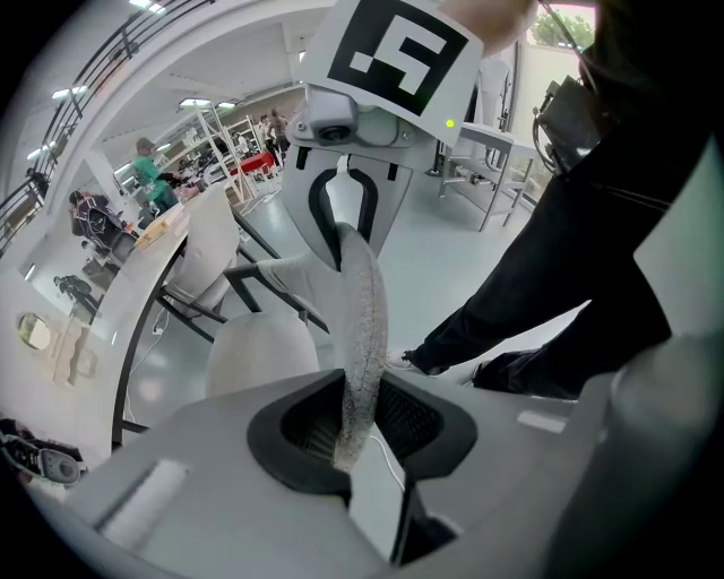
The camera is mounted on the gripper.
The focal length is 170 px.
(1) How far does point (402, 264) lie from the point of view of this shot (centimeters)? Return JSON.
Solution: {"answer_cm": 113.5}
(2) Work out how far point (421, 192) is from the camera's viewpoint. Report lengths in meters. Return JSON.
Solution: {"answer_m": 1.644}
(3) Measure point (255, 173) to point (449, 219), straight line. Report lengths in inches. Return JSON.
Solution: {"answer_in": 123.7}
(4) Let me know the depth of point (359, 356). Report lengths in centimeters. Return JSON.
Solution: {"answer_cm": 9.8}
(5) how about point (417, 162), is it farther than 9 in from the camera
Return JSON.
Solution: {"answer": false}
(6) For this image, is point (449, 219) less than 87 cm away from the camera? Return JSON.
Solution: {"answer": false}
